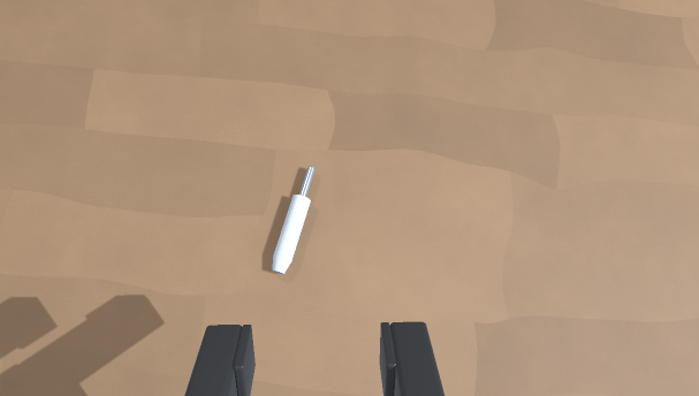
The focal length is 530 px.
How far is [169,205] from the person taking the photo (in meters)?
0.272

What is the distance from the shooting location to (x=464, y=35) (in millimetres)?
318

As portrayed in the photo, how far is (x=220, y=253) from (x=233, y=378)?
0.141m

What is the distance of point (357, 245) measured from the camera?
276 millimetres

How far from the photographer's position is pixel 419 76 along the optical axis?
1.009ft

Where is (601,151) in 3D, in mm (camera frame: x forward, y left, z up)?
(305, -143, 26)

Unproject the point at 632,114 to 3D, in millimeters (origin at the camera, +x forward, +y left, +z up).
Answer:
(313, -165, 48)

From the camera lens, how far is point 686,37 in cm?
33.3

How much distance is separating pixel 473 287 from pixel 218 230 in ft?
0.445

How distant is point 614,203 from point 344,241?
151 mm

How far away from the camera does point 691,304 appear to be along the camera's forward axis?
0.930 feet

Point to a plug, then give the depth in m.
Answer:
(293,226), 0.265 m

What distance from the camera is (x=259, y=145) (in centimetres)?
28.6

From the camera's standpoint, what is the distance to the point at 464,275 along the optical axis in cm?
27.6
